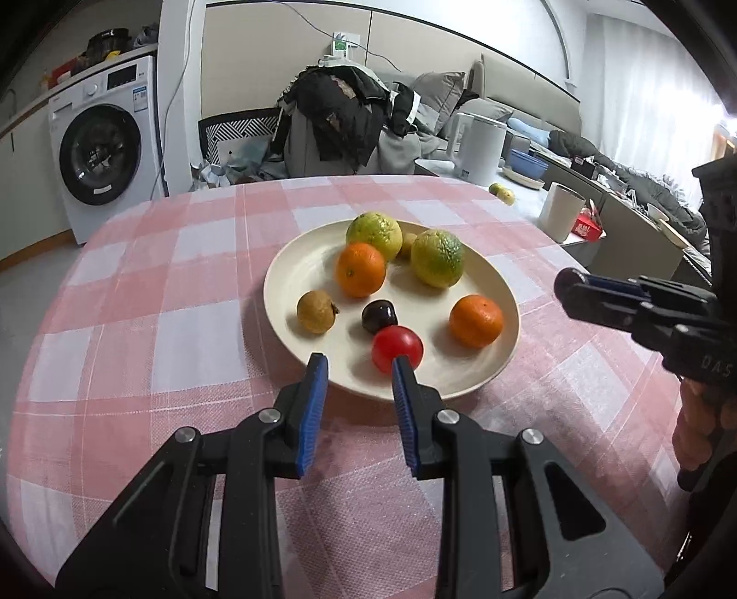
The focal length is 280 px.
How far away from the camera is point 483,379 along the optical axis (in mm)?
153

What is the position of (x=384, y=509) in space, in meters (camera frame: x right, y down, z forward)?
(0.013, 0.114, 0.114)

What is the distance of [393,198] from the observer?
0.40 metres

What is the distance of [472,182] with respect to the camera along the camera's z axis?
2.682ft

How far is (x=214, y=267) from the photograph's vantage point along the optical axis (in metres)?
0.24

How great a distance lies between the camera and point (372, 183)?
44.3 centimetres

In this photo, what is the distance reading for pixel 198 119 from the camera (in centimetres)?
118.7

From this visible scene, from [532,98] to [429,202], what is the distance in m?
2.66

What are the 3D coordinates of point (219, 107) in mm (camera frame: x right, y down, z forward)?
(-847, -1096, 1294)

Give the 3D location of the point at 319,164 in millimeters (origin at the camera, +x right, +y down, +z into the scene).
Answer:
(-160, -496, 1048)

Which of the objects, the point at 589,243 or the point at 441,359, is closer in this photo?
the point at 441,359

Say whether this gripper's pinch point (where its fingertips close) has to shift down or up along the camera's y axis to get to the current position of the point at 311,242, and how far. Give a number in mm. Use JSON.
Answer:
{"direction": "up", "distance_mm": 78}

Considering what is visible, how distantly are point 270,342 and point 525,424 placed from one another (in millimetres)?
187

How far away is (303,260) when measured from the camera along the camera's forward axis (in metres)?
0.24

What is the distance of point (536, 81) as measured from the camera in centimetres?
174.7

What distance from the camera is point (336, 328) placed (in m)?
0.20

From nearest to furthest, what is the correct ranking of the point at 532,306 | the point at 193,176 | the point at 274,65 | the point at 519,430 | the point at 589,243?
the point at 519,430 → the point at 532,306 → the point at 589,243 → the point at 193,176 → the point at 274,65

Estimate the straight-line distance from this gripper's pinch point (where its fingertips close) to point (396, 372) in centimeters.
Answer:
2.4

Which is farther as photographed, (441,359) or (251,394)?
(441,359)

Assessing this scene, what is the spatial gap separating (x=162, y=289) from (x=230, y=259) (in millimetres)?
74

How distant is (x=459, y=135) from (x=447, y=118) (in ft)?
2.50

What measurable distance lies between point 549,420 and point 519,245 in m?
0.26

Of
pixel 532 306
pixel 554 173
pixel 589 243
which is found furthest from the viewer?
pixel 554 173

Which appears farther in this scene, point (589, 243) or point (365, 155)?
point (365, 155)

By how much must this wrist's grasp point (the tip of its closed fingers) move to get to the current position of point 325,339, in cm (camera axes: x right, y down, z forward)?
(-2.4, -0.1, 6.1)

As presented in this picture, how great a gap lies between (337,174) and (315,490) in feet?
3.71

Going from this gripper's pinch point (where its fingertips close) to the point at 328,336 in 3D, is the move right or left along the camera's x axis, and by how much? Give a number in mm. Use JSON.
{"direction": "left", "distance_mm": 22}
